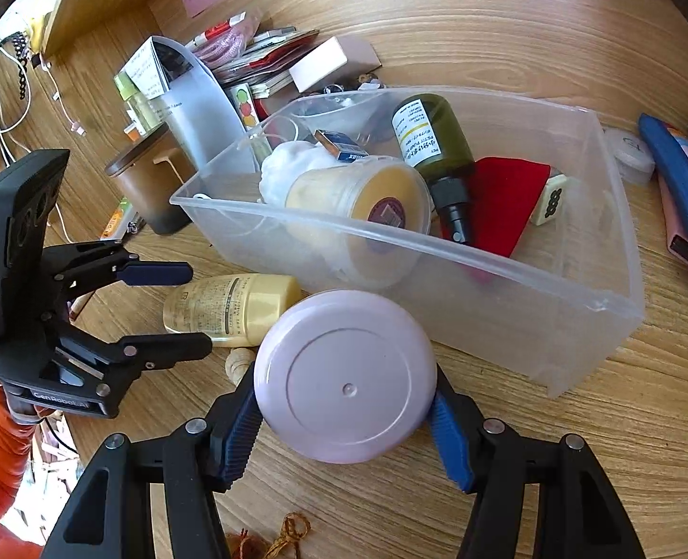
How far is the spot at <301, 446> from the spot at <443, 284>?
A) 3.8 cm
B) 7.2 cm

B

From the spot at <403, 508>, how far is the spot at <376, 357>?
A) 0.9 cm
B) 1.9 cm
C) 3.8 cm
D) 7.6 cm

D

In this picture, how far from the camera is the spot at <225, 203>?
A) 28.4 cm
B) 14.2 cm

B

